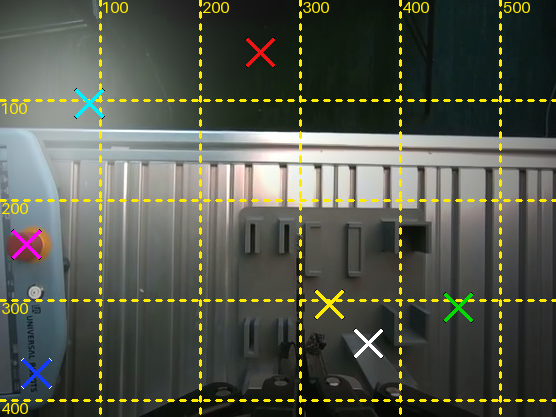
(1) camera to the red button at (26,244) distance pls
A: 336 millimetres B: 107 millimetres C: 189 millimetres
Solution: A: 336 millimetres
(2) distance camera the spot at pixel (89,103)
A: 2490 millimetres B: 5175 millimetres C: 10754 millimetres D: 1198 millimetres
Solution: D: 1198 millimetres
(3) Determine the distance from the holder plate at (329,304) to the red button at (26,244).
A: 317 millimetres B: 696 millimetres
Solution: A: 317 millimetres
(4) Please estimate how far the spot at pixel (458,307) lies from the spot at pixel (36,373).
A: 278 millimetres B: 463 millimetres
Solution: B: 463 millimetres
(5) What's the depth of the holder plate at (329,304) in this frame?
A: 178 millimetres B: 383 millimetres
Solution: B: 383 millimetres
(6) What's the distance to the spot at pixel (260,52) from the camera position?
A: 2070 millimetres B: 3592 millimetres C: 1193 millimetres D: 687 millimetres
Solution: C: 1193 millimetres
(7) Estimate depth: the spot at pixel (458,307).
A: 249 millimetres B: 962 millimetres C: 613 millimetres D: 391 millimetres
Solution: D: 391 millimetres
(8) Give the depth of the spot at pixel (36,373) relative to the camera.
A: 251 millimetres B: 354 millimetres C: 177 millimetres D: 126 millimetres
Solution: B: 354 millimetres
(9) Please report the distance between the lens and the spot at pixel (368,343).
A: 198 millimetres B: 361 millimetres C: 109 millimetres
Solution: B: 361 millimetres
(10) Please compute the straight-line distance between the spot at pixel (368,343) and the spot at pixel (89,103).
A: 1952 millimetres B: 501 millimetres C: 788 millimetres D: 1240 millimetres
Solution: D: 1240 millimetres
